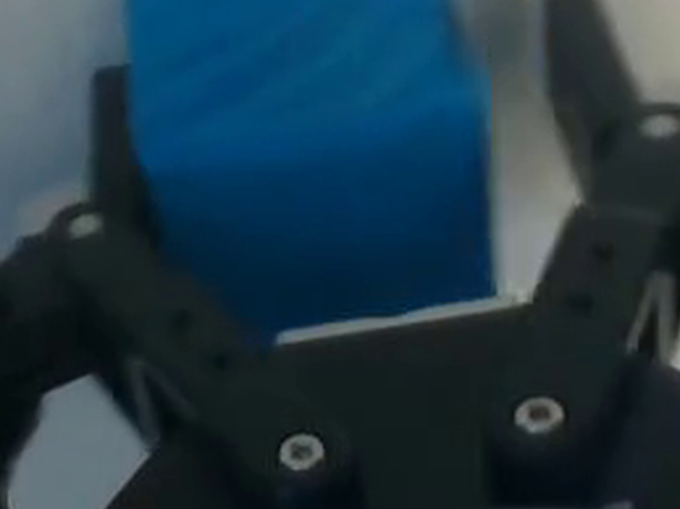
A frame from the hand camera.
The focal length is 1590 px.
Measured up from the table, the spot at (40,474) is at 0.0 centimetres.
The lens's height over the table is 21.9 centimetres.
